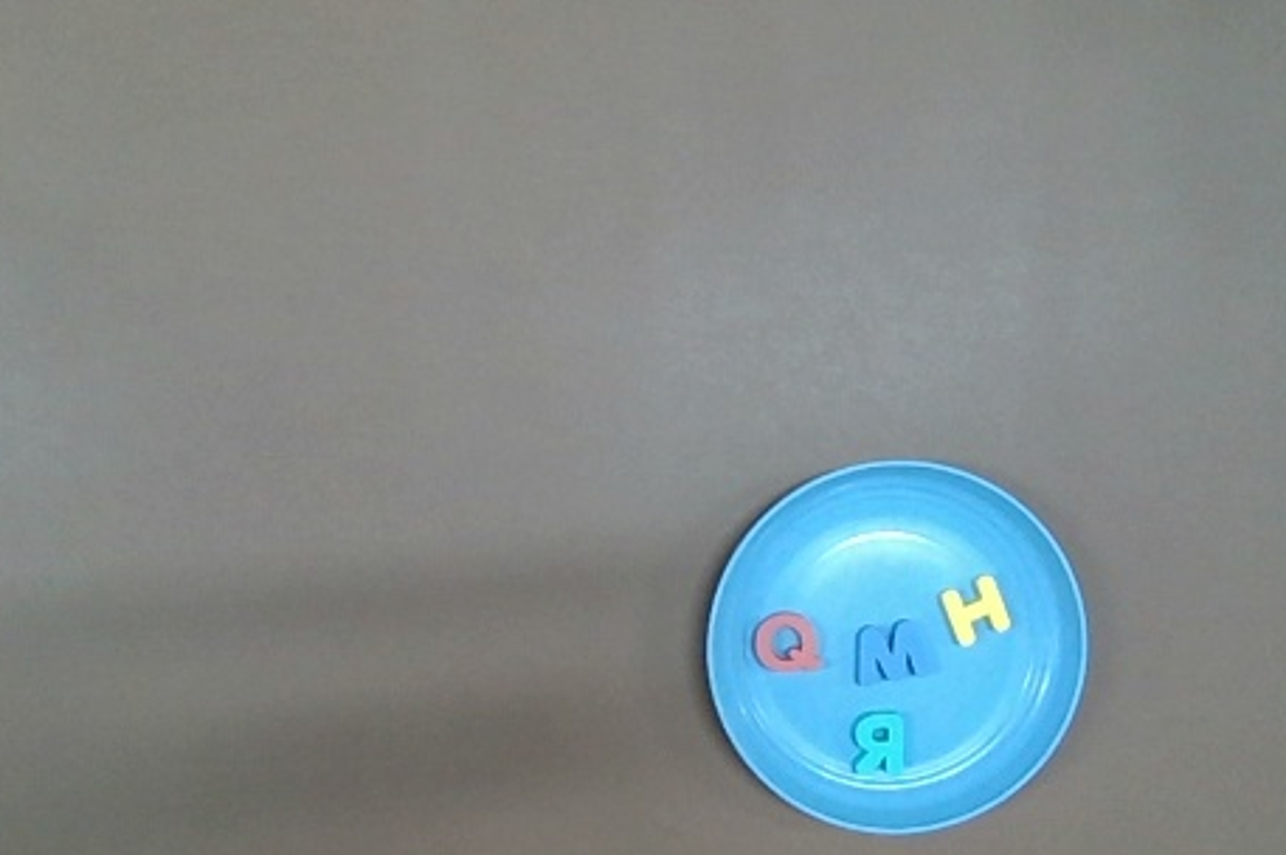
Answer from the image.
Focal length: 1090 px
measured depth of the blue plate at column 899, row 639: 57.9 cm.
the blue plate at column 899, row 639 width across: 19.6 cm.
